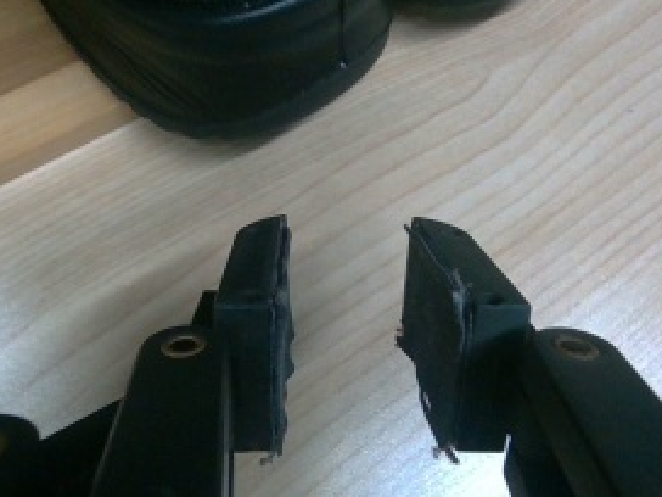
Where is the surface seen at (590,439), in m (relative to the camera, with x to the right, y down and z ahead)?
(0.027, 0.020, 0.057)

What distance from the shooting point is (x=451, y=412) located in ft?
0.268

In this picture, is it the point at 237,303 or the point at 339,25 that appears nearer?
the point at 237,303

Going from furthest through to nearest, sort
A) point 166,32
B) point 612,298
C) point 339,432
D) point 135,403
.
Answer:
1. point 612,298
2. point 339,432
3. point 166,32
4. point 135,403

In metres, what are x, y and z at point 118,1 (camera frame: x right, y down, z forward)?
(-0.048, -0.055, 0.115)

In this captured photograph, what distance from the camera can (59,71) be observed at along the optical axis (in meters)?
0.152

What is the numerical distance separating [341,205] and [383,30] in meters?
0.051

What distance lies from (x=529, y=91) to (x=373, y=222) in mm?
76

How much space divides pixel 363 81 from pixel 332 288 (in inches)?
2.85

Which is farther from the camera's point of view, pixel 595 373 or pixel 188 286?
pixel 188 286

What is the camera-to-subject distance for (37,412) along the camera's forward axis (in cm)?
13.0

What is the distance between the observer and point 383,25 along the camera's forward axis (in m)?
0.144

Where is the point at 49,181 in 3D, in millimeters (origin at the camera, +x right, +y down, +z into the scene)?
(-83, -20, 150)

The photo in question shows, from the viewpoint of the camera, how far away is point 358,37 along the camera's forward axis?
0.440ft

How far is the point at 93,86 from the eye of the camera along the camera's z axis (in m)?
0.153

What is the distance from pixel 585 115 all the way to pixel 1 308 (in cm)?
19.3

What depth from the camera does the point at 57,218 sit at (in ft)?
0.482

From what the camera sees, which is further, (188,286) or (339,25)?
(188,286)

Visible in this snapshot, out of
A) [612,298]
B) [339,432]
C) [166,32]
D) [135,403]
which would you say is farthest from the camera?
[612,298]

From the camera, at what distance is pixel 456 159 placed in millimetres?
172

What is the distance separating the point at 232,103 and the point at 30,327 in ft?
0.264

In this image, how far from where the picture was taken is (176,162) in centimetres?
15.8

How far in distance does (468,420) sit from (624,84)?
0.162m
